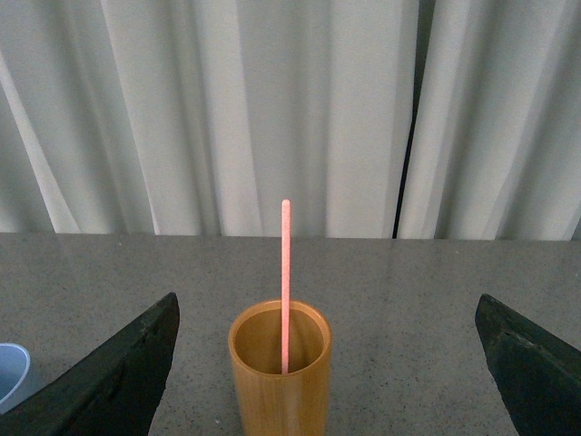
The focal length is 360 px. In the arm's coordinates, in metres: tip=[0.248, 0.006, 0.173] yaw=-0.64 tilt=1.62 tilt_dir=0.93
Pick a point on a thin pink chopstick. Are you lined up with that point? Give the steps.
Thin pink chopstick: pixel (285, 208)
Spot straight below the gripper: below the image
Gap right in the image ≈ -0.015 m
Gap up in the image ≈ 0.192 m
Image right, in the arm's axes = (cos(yaw), sin(yaw)) = (cos(-0.64), sin(-0.64)) = (0.802, -0.597)
Image up, in the arm's axes = (-sin(yaw), cos(yaw)) = (0.597, 0.802)
Move = gap right × image right + gap up × image up = -0.015 × (0.802, -0.597) + 0.192 × (0.597, 0.802) = (0.103, 0.163) m
New position = tip + move = (0.248, 0.006) + (0.103, 0.163) = (0.351, 0.169) m
Distance to move = √(0.103² + 0.163²) = 0.193 m
Lined up (within 0.02 m)? 0.193 ≥ 0.02, so no
